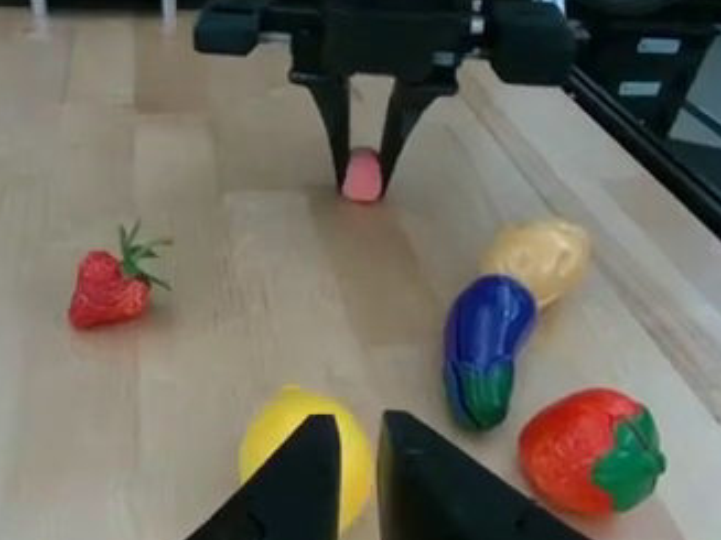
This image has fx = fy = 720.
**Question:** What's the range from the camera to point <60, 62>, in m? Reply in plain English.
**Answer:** The distance between the lens and point <60, 62> is 0.509 m.

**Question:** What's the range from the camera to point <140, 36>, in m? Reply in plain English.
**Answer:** The distance between the lens and point <140, 36> is 0.565 m.

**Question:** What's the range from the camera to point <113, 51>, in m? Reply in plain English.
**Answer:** The distance between the lens and point <113, 51> is 0.535 m.

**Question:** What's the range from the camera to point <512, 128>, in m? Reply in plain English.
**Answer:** The distance between the lens and point <512, 128> is 0.514 m.

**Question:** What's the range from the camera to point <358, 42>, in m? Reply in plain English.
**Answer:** The distance between the lens and point <358, 42> is 0.308 m.

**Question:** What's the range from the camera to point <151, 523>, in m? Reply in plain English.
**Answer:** The distance between the lens and point <151, 523> is 0.225 m.

